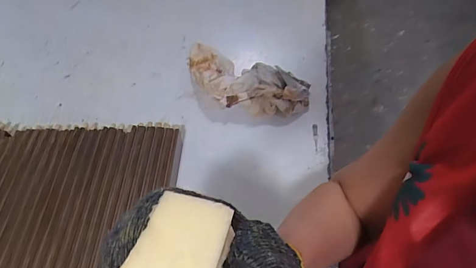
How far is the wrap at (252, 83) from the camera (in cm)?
67.2
